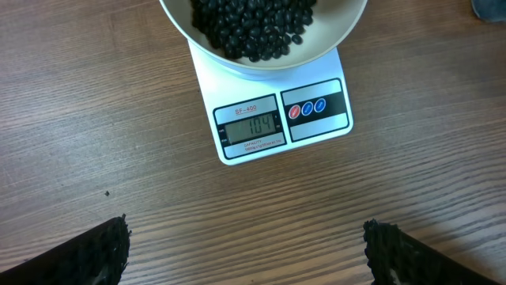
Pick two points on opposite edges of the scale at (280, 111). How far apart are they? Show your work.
Actual size ≈ 15.2 cm
Edges: (205, 105), (342, 69)
Size in the image = √((342 − 205)² + (105 − 69)²) = 142 px
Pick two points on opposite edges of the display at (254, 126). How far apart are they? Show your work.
Actual size ≈ 5.0 cm
Edges: (227, 134), (273, 122)
Size in the image = √((273 − 227)² + (134 − 122)²) = 48 px
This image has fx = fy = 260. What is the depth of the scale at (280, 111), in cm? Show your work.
Distance from the camera = focal length × actual size ÷ size in the image = 260 × 15.2 ÷ 142 = 27.8 cm
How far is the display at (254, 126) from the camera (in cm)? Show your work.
Distance from the camera = focal length × actual size ÷ size in the image = 260 × 5.0 ÷ 48 = 27.1 cm
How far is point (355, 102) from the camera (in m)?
0.300
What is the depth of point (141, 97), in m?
0.279
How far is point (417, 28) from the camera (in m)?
0.308
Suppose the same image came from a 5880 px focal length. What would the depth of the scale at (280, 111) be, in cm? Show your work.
Distance from the camera = focal length × actual size ÷ size in the image = 5880 × 15.2 ÷ 142 = 629.4 cm
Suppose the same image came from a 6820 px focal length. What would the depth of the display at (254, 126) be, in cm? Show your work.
Distance from the camera = focal length × actual size ÷ size in the image = 6820 × 5.0 ÷ 48 = 710.4 cm
